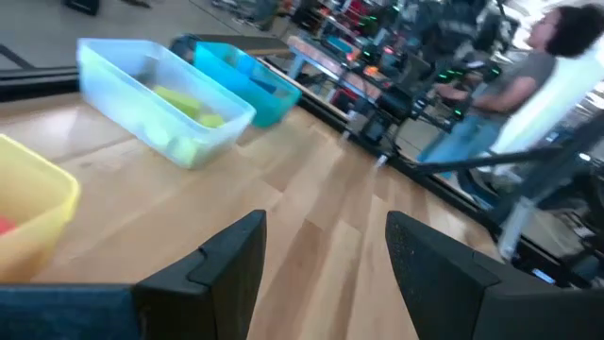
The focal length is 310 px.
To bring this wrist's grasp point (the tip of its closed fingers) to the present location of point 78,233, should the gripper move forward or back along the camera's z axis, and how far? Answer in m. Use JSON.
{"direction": "forward", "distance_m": 0.128}

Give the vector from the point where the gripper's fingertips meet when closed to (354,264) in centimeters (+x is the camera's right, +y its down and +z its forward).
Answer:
(5.3, 9.6, 27.2)

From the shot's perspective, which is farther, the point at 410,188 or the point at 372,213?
the point at 410,188

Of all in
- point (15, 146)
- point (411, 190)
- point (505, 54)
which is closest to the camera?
point (15, 146)

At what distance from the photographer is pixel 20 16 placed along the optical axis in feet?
6.252

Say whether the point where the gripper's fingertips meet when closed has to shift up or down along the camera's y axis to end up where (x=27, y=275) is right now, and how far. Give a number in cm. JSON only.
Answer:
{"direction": "down", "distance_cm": 4.7}

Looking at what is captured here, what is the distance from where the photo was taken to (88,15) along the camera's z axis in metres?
2.398

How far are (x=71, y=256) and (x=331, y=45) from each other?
200.3cm

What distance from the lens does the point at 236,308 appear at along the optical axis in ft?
0.234

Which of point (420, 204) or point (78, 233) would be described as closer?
point (78, 233)

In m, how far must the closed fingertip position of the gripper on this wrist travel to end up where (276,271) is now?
0.220

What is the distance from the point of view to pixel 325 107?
80.6 cm

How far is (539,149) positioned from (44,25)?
2.733 metres

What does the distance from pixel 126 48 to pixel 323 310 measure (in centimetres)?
40.6

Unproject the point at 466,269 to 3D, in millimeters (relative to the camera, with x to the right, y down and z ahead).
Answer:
(36, 21, 67)

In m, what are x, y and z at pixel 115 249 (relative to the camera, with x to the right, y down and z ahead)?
(-0.151, 0.061, 0.242)

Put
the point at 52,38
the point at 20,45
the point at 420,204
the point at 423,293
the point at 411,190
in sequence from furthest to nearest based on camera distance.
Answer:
the point at 52,38
the point at 20,45
the point at 411,190
the point at 420,204
the point at 423,293

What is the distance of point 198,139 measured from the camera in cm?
33.3

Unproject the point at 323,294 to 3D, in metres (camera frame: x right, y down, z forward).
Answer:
(0.020, 0.126, 0.317)

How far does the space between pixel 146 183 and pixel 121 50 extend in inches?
8.03

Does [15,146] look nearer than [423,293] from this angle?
No

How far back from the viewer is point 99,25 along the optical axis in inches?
92.22

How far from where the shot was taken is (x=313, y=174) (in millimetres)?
515

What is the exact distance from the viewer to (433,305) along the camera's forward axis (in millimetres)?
79

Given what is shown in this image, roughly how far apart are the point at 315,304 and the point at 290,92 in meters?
0.439

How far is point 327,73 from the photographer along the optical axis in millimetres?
1794

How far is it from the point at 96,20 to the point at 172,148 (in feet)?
9.159
